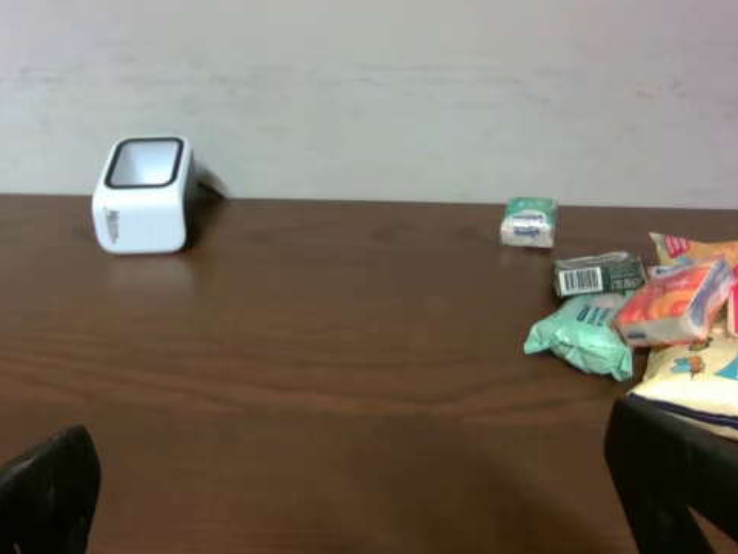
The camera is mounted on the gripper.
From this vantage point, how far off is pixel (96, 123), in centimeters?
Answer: Somewhere near 57.4 centimeters.
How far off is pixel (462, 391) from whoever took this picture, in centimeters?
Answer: Depth: 34.1 centimeters.
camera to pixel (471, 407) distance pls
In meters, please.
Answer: Estimated at 0.329 meters.
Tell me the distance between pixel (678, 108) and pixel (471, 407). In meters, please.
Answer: 0.434 meters or so.
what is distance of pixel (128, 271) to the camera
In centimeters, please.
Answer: Around 45.9 centimeters.
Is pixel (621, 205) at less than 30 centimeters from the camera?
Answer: nope
